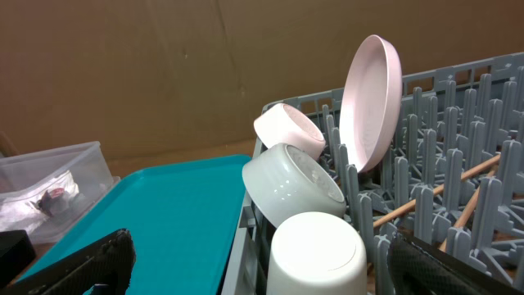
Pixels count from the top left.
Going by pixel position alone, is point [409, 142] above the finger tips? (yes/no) Yes.
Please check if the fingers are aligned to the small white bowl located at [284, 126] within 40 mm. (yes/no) no
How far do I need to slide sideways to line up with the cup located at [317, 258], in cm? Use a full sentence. Measured left/right from the fingertips, the cup located at [317, 258] sits 3.2 cm right.
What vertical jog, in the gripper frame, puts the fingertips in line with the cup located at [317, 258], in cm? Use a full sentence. The TCP, moving up or down in gripper coordinates to center on the cup located at [317, 258], needs to go 4.7 cm down.
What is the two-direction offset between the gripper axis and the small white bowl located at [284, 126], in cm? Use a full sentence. The alignment correction needed for the small white bowl located at [284, 126] in the end effector's frame is 3.3 cm right and 6.0 cm down.
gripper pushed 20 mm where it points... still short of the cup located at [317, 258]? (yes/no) yes
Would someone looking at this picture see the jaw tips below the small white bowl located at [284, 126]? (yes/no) Yes.
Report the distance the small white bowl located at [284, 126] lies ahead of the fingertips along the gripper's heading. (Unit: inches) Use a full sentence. Counting only the direction the gripper points, the small white bowl located at [284, 126] is ahead of the jaw tips by 11.2 in.
